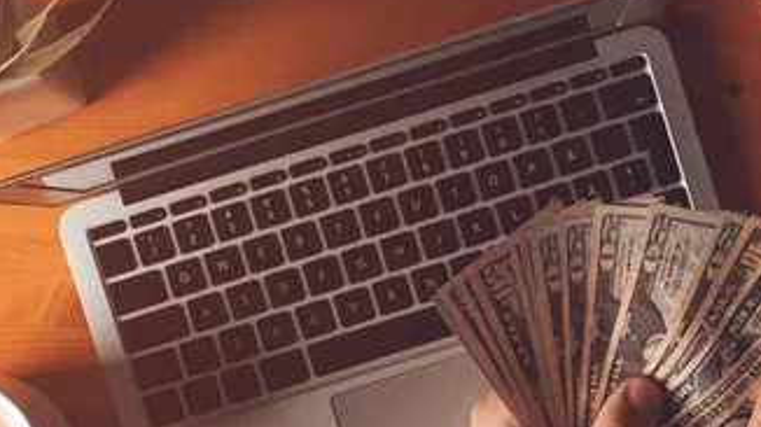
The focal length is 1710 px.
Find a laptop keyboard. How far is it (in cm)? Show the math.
Pixel: (360, 239)
Edge pixels: (122, 341), (654, 108)
Apparent span = √((654 - 122)² + (341 - 108)²) = 581 px
Actual span ≈ 26.7 cm
Depth = focal length · actual span / apparent span = 1710 · 26.7 / 581 = 78.6 cm
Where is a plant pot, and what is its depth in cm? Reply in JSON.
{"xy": [24, 92], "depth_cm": 76.2}
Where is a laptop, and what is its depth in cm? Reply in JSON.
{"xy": [344, 267], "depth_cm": 78.3}
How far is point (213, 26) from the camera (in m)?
0.81
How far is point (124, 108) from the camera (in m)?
0.81
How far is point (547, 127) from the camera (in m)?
0.78
